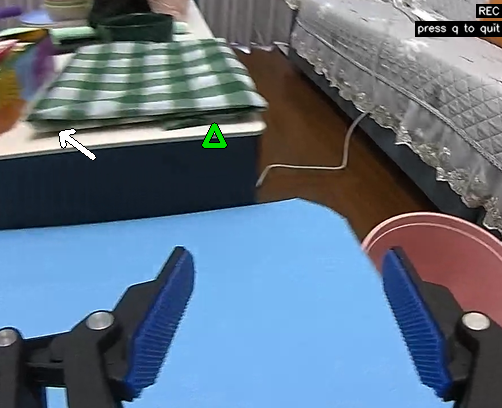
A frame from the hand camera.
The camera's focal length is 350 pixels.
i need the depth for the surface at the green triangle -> about 34.7 cm
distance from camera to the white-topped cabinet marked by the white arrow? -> about 33.2 cm
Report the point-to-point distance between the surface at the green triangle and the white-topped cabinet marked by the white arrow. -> about 16.9 cm
